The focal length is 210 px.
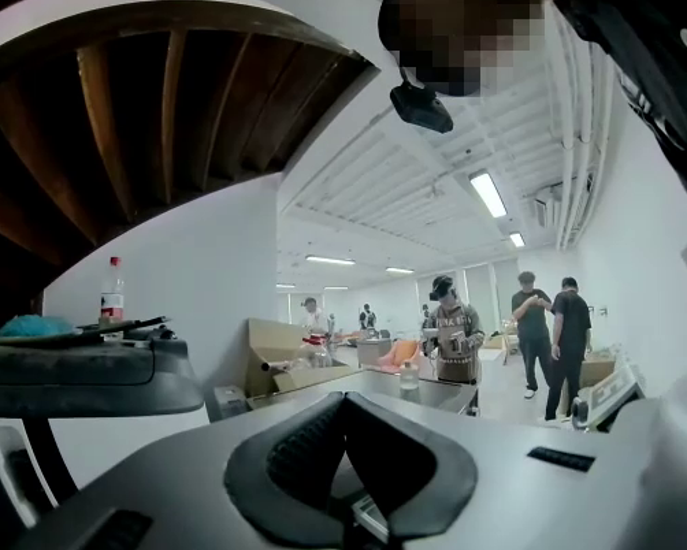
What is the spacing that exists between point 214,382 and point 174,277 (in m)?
0.801

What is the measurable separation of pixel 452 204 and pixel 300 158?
7.434 feet

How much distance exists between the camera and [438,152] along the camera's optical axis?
1.773m

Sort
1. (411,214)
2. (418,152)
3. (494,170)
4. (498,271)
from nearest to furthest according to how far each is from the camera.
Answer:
(418,152)
(494,170)
(411,214)
(498,271)

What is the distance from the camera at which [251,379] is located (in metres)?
1.151

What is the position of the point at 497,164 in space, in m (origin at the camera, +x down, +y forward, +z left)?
(-1.087, 1.604, -1.470)

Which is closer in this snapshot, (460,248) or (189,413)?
(189,413)

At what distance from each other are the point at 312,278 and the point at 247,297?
10.234ft

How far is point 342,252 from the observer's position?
4393 mm

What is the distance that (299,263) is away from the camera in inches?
166.05

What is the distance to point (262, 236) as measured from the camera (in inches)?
67.07

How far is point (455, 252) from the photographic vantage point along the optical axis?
495.4 centimetres

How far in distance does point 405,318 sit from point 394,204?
284.0 cm

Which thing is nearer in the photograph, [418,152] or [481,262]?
[418,152]

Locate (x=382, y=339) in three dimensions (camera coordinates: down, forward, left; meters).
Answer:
(1.525, 4.630, -0.920)

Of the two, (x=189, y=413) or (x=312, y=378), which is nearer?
(x=189, y=413)

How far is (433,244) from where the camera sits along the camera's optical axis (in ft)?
14.772

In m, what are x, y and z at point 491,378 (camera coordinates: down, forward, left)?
(1.457, 2.373, -2.156)

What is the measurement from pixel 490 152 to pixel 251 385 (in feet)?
9.639

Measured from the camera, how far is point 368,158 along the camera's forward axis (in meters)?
1.911

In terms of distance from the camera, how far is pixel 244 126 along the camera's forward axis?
101.9 centimetres

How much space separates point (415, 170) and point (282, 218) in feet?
5.717

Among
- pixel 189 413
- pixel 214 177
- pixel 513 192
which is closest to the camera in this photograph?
pixel 189 413
